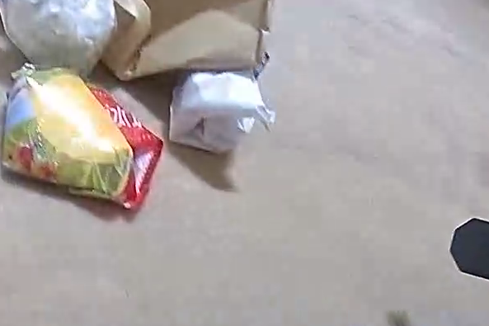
Question: Suppose the robot wants the white plastic-wrapped ball to leave its view as fast as possible. Should it rotate the camera right or left?
Answer: Right.

Question: Viewed upside down, would the yellow-and-red foil snack packet at (82, 140) look lower in the photo than the white plastic-wrapped ball?
Answer: No.

Question: Would a gripper nudging the white plastic-wrapped ball straight to the image's closest side edge push it left or right?
Answer: Left.

Question: Would a rightward swipe starting at the yellow-and-red foil snack packet at (82, 140), as seen by the camera, head toward the crumpled white paper wad?
Answer: Yes.

Question: To approach the crumpled white paper wad from the side facing the yellow-and-red foil snack packet at (82, 140), do I come in from the right or left, in the camera view?
Answer: Left.

